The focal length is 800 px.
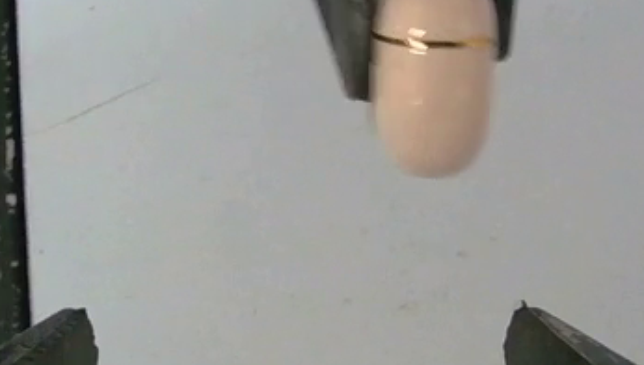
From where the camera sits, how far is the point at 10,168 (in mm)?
408

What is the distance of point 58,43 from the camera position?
0.425 m

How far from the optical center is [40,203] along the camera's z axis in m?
0.407

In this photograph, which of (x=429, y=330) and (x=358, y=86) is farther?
(x=429, y=330)

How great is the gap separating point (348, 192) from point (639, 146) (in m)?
0.153

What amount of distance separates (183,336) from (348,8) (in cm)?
26.9

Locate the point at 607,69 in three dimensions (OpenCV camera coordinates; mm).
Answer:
(150, -59, 429)

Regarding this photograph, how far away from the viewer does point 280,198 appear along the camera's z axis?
1.346 feet

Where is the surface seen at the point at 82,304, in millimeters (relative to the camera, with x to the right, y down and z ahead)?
(-120, 61, 397)

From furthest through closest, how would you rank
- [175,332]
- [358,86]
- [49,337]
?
[175,332] → [358,86] → [49,337]

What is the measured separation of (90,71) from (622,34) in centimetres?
28.2

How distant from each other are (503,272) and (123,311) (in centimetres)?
19.2

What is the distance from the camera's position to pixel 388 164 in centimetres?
41.5

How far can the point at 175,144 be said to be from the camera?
1.361 ft

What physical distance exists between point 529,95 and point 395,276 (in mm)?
119

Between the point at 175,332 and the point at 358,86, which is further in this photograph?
the point at 175,332

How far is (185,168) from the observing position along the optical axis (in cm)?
41.2

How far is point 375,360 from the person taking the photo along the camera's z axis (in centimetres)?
39.5

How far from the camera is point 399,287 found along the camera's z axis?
40.2 cm

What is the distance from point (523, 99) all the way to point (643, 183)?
75 millimetres

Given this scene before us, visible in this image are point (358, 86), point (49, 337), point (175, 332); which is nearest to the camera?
point (49, 337)

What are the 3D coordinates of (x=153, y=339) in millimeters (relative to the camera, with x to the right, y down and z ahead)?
(-84, 79, 394)
